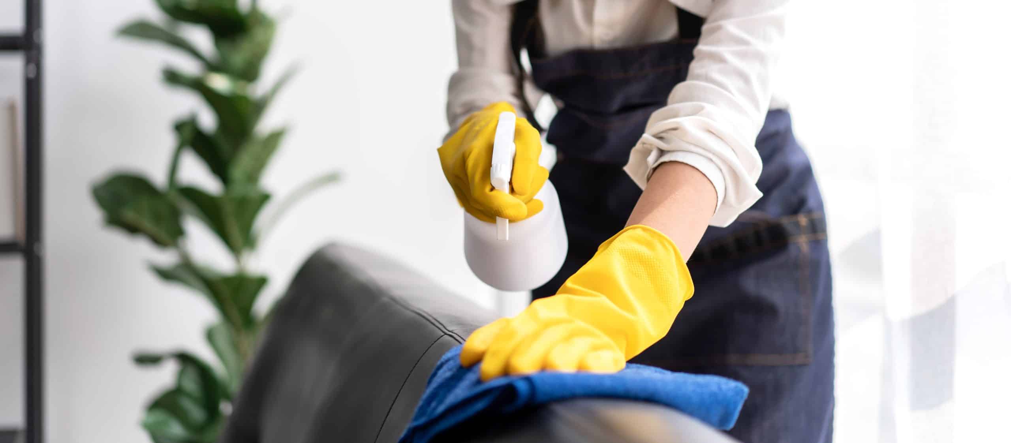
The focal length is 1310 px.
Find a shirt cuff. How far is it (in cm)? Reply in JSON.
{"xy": [704, 161], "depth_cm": 116.3}
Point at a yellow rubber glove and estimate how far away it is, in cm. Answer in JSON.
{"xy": [591, 312], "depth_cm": 105.1}
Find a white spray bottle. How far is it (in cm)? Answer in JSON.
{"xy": [515, 239], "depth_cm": 122.0}
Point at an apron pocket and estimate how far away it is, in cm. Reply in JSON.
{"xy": [749, 297], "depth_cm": 139.7}
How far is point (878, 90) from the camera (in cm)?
153.3
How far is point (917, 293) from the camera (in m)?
1.462
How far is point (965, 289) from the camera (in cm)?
140.6
